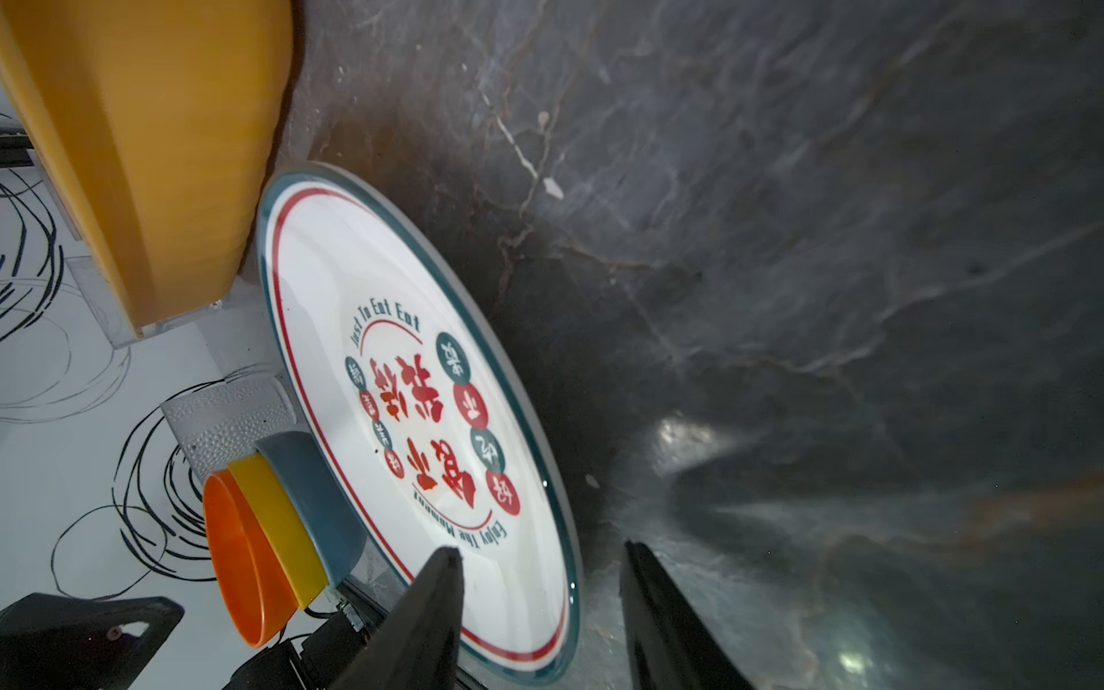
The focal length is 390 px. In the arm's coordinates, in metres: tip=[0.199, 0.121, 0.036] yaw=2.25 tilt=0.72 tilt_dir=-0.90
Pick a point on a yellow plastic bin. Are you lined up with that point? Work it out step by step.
Yellow plastic bin: at (144, 87)
Where the gripper would land if lowered straight down: (600, 490)
Offset right in the picture ≈ -0.122 m
Offset up in the picture ≈ 0.099 m
Picture right, in the arm's axes = (cos(yaw), sin(yaw)) = (cos(2.25), sin(2.25)) = (-0.628, 0.778)
Picture up, in the arm's axes = (-sin(yaw), cos(yaw)) = (-0.778, -0.628)
Move = offset right * picture right + offset up * picture up = -0.122 * (-0.628, 0.778) + 0.099 * (-0.778, -0.628) = (0.000, -0.157) m
Target = tip + move = (0.199, 0.121) + (0.000, -0.157) = (0.199, -0.036) m
Distance to move = sqrt(0.000^2 + (-0.157)^2) = 0.157 m
Lined up (within 0.02 m)? 0.157 >= 0.02, so no
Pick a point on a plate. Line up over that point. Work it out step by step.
Plate: at (408, 386)
Where the gripper would land if lowered straight down: (600, 490)
Offset right in the picture ≈ -0.090 m
Offset up in the picture ≈ 0.000 m
Picture right, in the arm's axes = (cos(yaw), sin(yaw)) = (cos(2.25), sin(2.25)) = (-0.628, 0.778)
Picture up, in the arm's axes = (-sin(yaw), cos(yaw)) = (-0.778, -0.628)
Move = offset right * picture right + offset up * picture up = -0.090 * (-0.628, 0.778) + 0.000 * (-0.778, -0.628) = (0.057, -0.070) m
Target = tip + move = (0.199, 0.121) + (0.057, -0.070) = (0.256, 0.051) m
Distance to move = sqrt(0.057^2 + (-0.070)^2) = 0.090 m
Lined up to begin with (within 0.02 m)? 0.090 >= 0.02, so no
